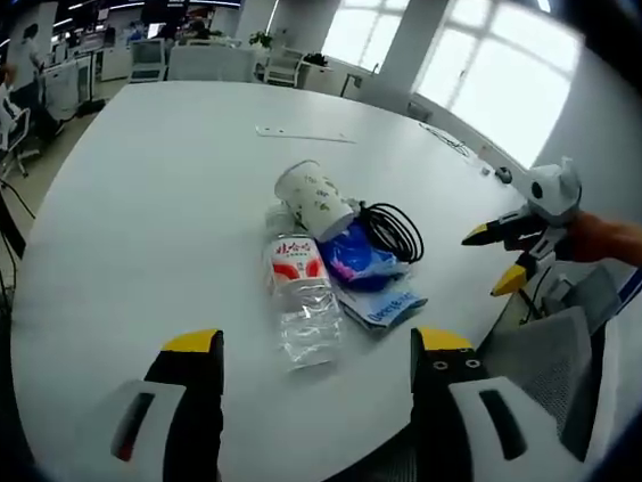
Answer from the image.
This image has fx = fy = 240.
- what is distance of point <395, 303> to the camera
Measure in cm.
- From the lens, point <395, 303> is about 26.0 cm away.
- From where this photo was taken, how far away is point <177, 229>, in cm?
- Relative to the camera, point <177, 229> sits at a depth of 25.3 cm.
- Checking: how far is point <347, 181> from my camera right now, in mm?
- Point <347, 181> has a depth from the camera of 461 mm.
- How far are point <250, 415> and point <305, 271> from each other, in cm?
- In the real scene, point <250, 415> and point <305, 271> are separated by 13.5 cm, point to point.
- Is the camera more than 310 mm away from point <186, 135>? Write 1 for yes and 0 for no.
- 1
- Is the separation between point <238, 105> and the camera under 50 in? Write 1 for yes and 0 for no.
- 1
